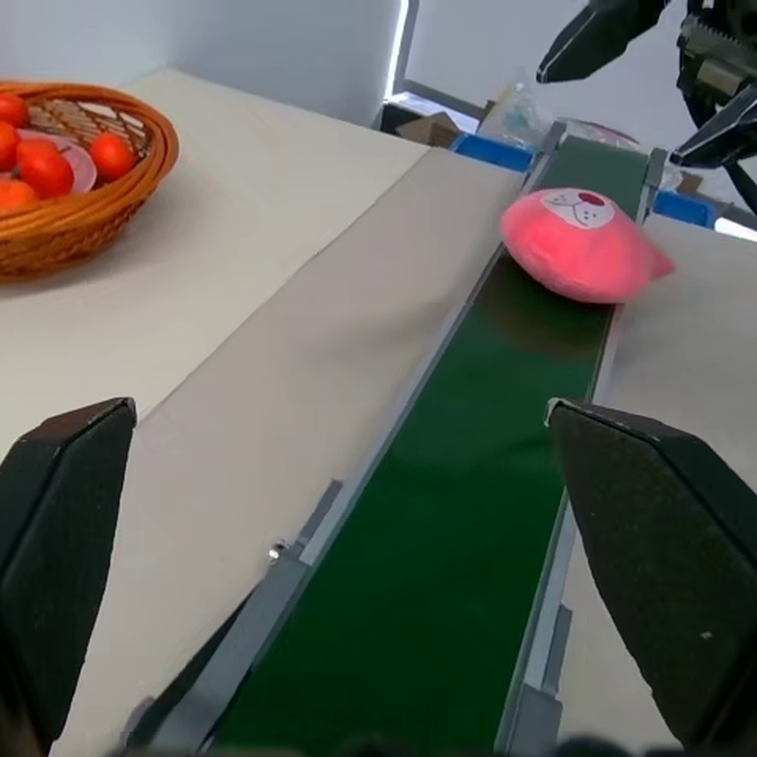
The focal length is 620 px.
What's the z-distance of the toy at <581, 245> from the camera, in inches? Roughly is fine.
About 14 in.

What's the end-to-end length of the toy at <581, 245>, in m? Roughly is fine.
About 0.09 m.

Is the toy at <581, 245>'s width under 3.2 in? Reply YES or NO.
YES.

